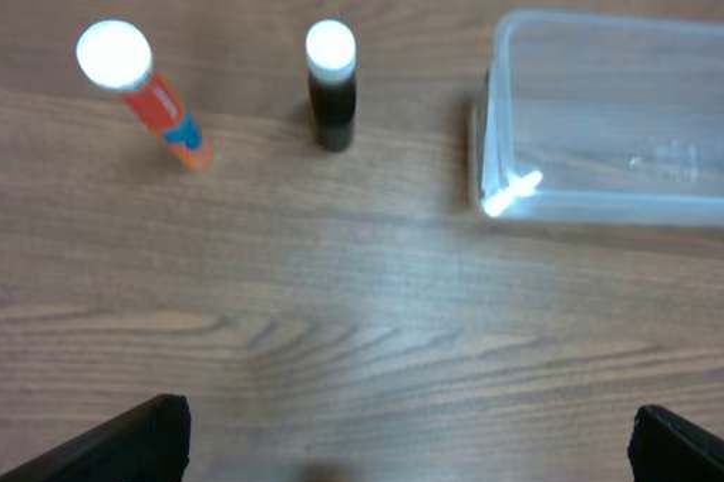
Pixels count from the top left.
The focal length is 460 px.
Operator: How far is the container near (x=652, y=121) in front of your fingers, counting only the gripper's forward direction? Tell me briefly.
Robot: Approximately 36.7 cm.
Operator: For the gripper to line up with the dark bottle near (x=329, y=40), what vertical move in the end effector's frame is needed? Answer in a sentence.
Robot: Move 6.7 cm up.
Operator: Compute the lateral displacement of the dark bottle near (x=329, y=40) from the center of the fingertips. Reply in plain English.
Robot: Roughly 4.7 cm to the left for the dark bottle near (x=329, y=40).
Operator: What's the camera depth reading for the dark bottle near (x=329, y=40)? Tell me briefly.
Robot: Estimated at 27.5 cm.
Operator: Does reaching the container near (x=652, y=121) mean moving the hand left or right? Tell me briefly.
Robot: Should be right.
